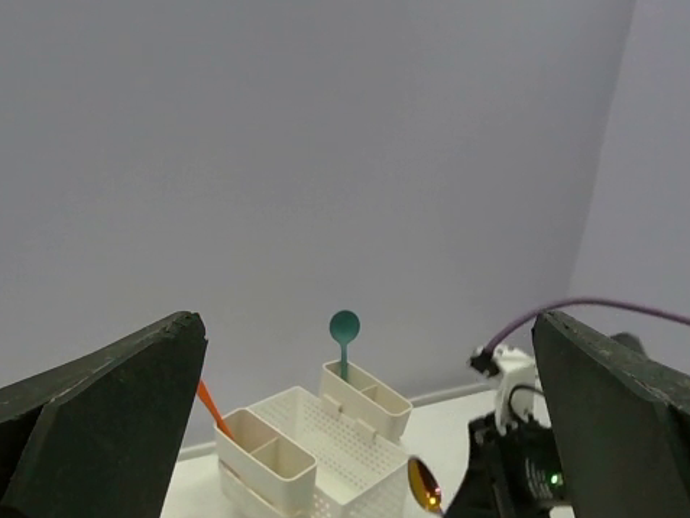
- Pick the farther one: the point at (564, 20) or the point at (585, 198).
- The point at (585, 198)
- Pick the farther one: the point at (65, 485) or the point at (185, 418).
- The point at (185, 418)
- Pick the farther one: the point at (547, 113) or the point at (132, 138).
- The point at (547, 113)
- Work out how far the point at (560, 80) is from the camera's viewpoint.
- Approximately 86.1 centimeters
